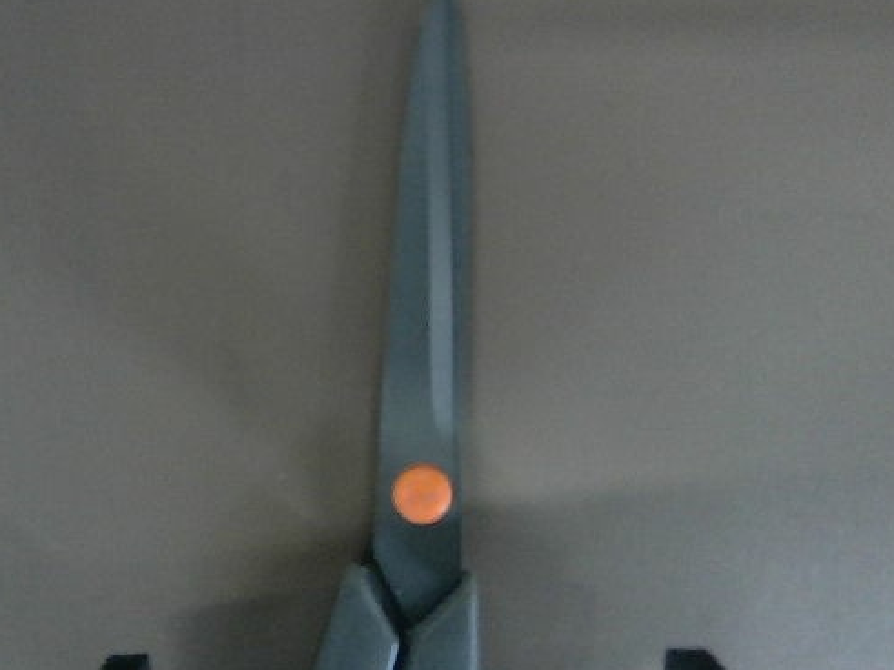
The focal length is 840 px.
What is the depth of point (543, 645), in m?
0.158
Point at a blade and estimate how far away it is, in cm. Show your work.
Position in the image: (417, 556)
Edge pixels: (415, 620), (431, 4)
Size in pixels = √((431 − 415)² + (620 − 4)²) = 616 px
Physical size ≈ 10.3 cm
Distance = focal length × physical size ÷ size in pixels = 840 × 10.3 ÷ 616 = 14.0 cm
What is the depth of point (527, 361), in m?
0.147
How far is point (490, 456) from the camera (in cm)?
15.0
